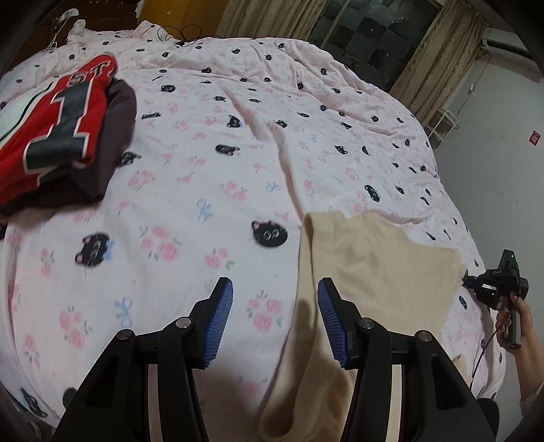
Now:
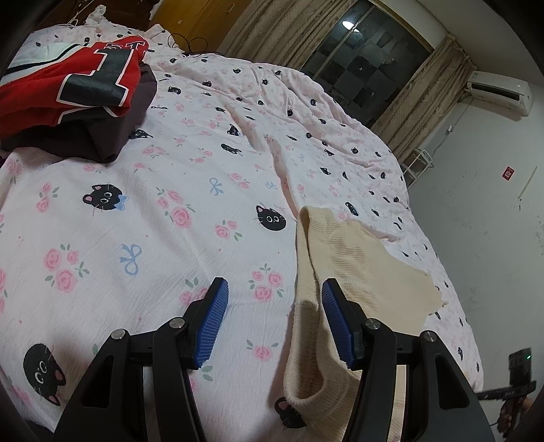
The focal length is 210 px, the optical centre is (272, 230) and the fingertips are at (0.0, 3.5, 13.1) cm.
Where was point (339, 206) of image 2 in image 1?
[357, 192]
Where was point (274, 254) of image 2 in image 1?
[271, 278]
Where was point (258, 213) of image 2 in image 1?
[254, 231]
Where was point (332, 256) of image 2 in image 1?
[339, 268]
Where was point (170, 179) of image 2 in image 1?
[155, 213]
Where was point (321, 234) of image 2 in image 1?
[327, 244]
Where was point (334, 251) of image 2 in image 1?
[341, 261]
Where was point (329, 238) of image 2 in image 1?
[337, 247]
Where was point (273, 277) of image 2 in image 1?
[272, 303]
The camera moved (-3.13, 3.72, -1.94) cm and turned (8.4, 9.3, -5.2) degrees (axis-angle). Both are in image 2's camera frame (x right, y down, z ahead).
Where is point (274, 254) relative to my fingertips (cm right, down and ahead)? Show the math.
In image 1: (271, 278)
Lens distortion: small
With the camera's turn undone = (271, 278) rotated by (-8.4, -9.3, 5.2) degrees = (230, 311)
Parallax in y = 311 - 254 = 57 px
Pixels from centre = 311 - 230 = 81 px
Depth = (focal length × move down - pixels from centre × move ahead) / parallax = (210 × 3.72 - 81 × (-1.94)) / 57 = (781.2 - (-157.14)) / 57 = 938.34 / 57 = 16.5 cm
Right of the camera = (x - centre x) × depth / focal length = (274 - 272) × 16.5 / 210 = 0.2 cm
Down from the camera = (y - centre y) × depth / focal length = (254 - 230) × 16.5 / 210 = 1.9 cm
From the fingertips = (right, down, depth) - fingertips = (0.2, 1.9, 16.5) - (0.0, 3.5, 13.1) = (0.2, -1.6, 3.4) cm
Would the fingertips close on that exact spot? no
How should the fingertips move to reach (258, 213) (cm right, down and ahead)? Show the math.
In image 1: (254, 231)
Lens distortion: small
With the camera's turn undone = (254, 231) rotated by (-8.4, -9.3, 5.2) degrees = (217, 259)
Parallax in y = 259 - 213 = 46 px
Pixels from centre = 259 - 230 = 29 px
Depth = (focal length × move down - pixels from centre × move ahead) / parallax = (210 × 3.72 - 29 × (-1.94)) / 46 = (781.2 - (-56.26)) / 46 = 837.46 / 46 = 18.2 cm
Right of the camera = (x - centre x) × depth / focal length = (258 - 272) × 18.2 / 210 = -1.2 cm
Down from the camera = (y - centre y) × depth / focal length = (213 - 230) × 18.2 / 210 = -1.5 cm
From the fingertips = (right, down, depth) - fingertips = (-1.2, -1.5, 18.2) - (0.0, 3.5, 13.1) = (-1.2, -5.0, 5.1) cm
Would the fingertips close on that exact spot? no
